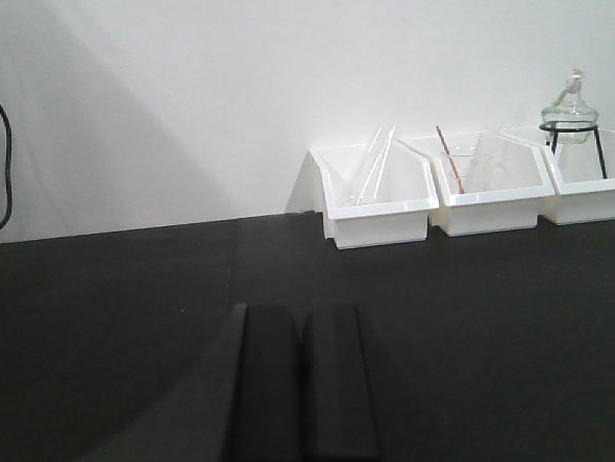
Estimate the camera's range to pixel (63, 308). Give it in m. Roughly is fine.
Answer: 0.61 m
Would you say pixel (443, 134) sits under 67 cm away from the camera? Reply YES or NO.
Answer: NO
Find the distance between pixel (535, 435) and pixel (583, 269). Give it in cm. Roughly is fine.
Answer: 30 cm
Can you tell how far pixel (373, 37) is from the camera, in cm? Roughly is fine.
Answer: 83 cm
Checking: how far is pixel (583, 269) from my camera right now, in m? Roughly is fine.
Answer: 0.60 m
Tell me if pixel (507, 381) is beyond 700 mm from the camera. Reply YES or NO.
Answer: NO
